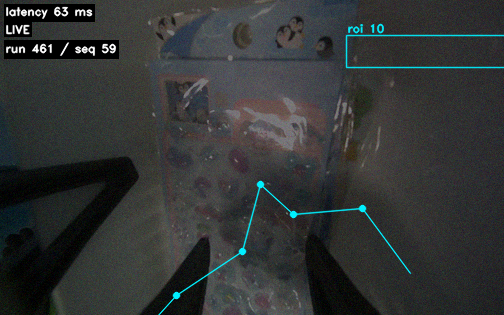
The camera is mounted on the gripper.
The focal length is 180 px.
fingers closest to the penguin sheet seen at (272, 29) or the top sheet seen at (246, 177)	the top sheet
